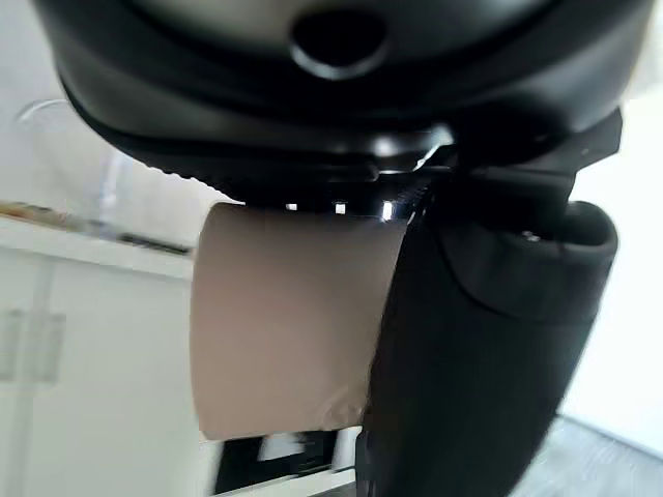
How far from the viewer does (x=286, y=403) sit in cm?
8.2

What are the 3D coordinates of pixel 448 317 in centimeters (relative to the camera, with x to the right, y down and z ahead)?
(2.0, 1.1, 6.2)

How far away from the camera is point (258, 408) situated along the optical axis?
8.2cm

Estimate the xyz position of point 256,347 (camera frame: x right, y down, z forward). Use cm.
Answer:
(-2.3, 2.2, 8.0)

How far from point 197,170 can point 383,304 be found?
0.172 ft

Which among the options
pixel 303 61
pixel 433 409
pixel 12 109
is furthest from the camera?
pixel 12 109

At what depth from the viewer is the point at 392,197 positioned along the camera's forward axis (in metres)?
0.086

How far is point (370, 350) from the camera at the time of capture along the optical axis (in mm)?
81

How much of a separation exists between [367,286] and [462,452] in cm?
4.1

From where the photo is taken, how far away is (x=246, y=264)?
0.266 ft

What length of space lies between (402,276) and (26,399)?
0.740m

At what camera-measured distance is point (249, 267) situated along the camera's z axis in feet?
0.265

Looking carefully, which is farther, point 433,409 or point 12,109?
point 12,109

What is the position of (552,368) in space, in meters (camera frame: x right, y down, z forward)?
(0.040, 0.021, 0.062)

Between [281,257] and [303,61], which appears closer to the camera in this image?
[303,61]

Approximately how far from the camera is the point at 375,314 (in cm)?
8.0

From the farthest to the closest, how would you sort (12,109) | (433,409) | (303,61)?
(12,109) → (433,409) → (303,61)

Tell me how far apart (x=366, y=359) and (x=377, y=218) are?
0.127 ft

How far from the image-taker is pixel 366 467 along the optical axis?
83 mm

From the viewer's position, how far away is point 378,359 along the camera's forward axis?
0.077 meters

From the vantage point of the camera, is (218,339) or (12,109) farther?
(12,109)

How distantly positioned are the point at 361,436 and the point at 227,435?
36mm
